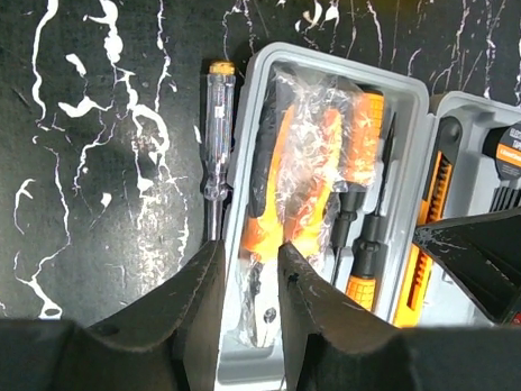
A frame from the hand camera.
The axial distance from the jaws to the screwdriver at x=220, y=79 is 110 millimetres.
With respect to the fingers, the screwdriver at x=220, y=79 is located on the left.
